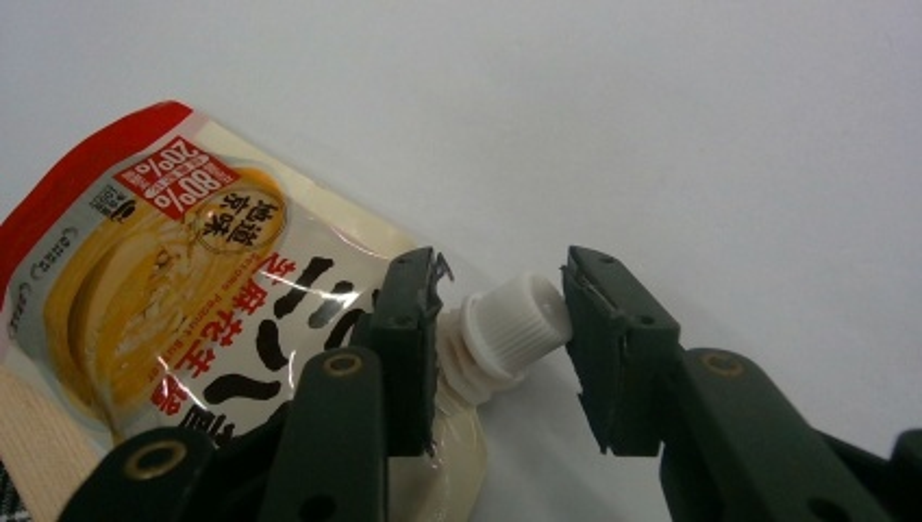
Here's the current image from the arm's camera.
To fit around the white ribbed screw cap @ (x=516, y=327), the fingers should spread 2 cm.
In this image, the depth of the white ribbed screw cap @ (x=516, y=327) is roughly 9 cm.
